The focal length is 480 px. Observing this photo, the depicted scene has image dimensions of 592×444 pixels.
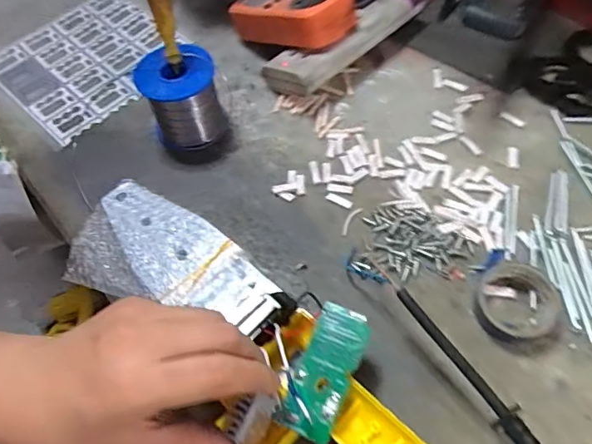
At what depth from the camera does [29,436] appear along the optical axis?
225 millimetres

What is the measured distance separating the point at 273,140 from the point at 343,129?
0.06 m

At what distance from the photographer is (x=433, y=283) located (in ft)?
1.13

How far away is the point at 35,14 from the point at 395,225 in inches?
18.67

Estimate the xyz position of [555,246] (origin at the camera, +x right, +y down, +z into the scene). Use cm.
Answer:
(19.4, 1.8, 35.2)

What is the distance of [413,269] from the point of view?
0.35 meters

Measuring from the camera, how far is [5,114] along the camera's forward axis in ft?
1.49

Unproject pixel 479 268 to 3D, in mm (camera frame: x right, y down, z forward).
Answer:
(134, 34, 344)

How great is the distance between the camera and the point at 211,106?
0.40m

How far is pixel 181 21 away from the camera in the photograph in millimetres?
492

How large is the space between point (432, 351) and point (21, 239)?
1.347ft

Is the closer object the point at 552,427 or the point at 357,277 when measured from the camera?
the point at 552,427

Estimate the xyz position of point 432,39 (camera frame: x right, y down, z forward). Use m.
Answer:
(0.145, -0.194, 0.501)

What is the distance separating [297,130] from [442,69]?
0.15 meters

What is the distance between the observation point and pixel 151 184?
1.305ft

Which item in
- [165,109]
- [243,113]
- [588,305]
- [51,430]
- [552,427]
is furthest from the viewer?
[243,113]

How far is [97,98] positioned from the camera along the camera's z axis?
45.5cm

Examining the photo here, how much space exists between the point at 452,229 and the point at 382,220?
0.05 metres

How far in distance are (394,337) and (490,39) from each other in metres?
0.37

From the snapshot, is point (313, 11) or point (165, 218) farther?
point (313, 11)

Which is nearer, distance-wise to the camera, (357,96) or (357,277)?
(357,277)

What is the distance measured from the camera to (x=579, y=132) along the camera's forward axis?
41.2 cm

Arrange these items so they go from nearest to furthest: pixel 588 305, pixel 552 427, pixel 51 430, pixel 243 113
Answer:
1. pixel 51 430
2. pixel 552 427
3. pixel 588 305
4. pixel 243 113
